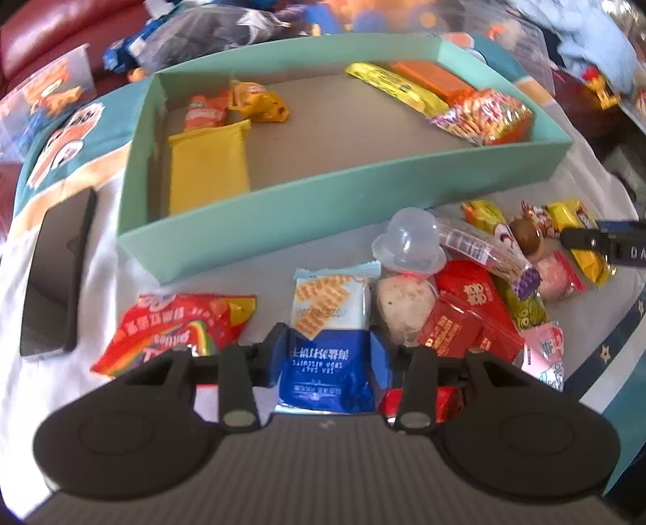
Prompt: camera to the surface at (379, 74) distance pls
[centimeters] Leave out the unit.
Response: 28

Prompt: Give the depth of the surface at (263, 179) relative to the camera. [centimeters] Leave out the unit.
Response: 23

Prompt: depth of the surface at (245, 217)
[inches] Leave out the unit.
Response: 6

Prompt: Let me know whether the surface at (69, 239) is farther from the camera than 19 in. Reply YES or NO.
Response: NO

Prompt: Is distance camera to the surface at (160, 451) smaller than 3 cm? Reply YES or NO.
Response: NO

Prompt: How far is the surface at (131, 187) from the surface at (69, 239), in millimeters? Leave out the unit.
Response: 105

